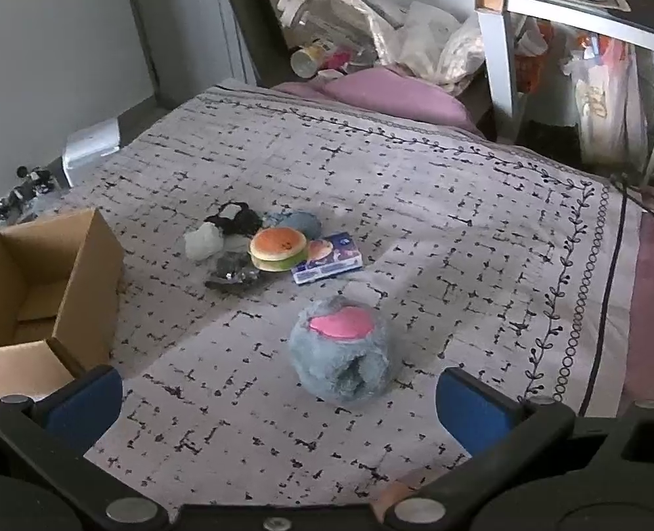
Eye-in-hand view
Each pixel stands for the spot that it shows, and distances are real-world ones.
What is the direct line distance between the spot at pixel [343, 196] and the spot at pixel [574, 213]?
around 288 millimetres
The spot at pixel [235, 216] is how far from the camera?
around 568 millimetres
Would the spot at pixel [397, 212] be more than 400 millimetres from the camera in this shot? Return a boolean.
true
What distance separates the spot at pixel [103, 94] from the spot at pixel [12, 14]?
around 482 millimetres
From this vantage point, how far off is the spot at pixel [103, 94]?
around 1556 millimetres
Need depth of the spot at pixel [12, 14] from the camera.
around 1126 millimetres
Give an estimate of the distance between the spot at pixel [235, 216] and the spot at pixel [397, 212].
around 189 millimetres
